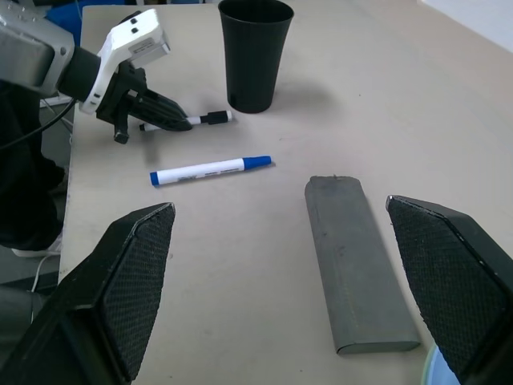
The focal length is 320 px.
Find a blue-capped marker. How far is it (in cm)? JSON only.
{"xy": [189, 172], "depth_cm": 32.4}
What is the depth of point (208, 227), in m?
0.291
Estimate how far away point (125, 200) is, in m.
0.308
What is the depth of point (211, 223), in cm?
29.4
